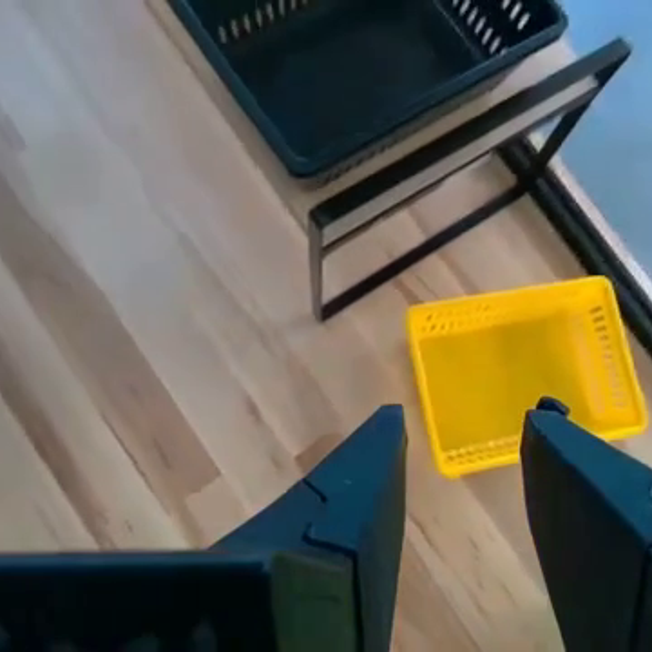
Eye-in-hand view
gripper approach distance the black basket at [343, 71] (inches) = 10.2
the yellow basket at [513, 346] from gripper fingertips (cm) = 35.2
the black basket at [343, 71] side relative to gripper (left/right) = left
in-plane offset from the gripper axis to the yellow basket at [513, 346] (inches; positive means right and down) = 2.6, 4.7
